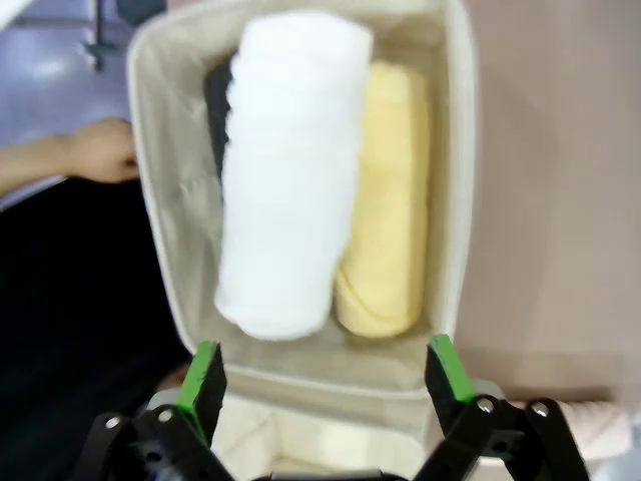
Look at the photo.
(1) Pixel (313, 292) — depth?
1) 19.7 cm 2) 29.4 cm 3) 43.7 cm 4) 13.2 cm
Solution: 1
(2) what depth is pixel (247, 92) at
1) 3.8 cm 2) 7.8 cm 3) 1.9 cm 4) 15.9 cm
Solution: 4
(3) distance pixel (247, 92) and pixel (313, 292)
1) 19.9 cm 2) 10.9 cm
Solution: 2
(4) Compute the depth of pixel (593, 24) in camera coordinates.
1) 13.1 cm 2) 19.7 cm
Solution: 2
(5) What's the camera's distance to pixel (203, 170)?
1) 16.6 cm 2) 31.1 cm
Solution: 2
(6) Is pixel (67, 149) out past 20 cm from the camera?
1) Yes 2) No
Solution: 1
